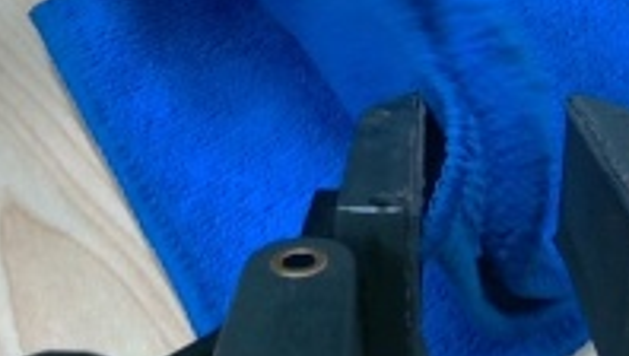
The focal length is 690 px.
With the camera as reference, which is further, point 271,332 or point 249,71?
point 249,71

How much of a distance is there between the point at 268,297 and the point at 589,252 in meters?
0.042

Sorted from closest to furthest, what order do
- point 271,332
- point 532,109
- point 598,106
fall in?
1. point 271,332
2. point 598,106
3. point 532,109

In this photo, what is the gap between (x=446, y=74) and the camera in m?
0.115

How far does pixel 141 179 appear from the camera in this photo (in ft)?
0.542

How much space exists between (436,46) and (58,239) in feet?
0.329

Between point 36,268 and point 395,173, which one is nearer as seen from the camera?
point 395,173

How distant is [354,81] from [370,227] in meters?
0.065

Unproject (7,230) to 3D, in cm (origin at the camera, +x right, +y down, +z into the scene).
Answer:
(-6.9, 1.1, 17.5)

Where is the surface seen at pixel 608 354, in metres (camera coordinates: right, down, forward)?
(0.034, 0.021, 0.078)

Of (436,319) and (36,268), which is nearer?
(436,319)

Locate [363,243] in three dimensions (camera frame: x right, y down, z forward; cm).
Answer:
(0.5, 0.7, 7.5)

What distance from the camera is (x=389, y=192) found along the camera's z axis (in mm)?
76

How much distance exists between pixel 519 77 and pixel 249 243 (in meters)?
0.064

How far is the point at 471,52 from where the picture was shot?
11.7 cm

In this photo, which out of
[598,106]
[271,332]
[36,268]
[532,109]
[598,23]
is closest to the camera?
[271,332]

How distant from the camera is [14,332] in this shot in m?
0.162

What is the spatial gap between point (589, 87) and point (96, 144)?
0.114 m

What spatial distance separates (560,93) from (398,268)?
8.3cm

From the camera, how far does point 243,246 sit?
146 millimetres

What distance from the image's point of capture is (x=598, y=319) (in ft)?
0.265

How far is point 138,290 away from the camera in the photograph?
0.159 meters

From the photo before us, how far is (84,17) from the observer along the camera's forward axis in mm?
188
